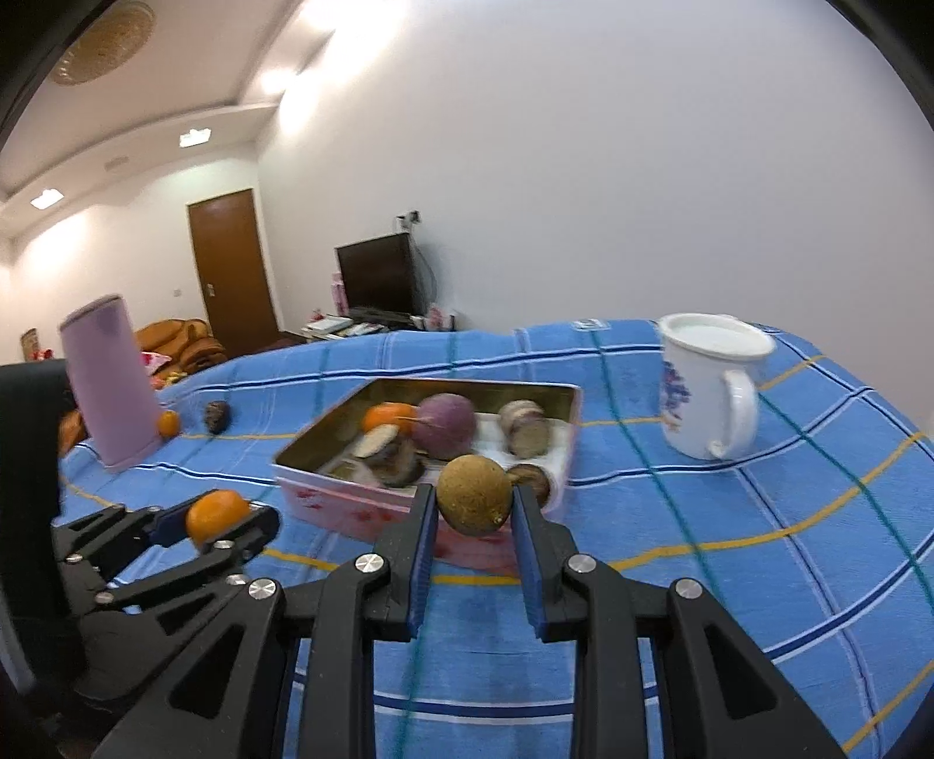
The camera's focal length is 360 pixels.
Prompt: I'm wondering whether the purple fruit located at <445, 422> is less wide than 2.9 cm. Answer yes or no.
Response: No

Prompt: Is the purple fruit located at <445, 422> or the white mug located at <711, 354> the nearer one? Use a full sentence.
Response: Between the purple fruit located at <445, 422> and the white mug located at <711, 354>, the one closer to the camera is the white mug.

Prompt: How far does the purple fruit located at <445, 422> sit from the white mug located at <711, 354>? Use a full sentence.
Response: The straight-line distance between the white mug located at <711, 354> and the purple fruit located at <445, 422> is 19 cm.

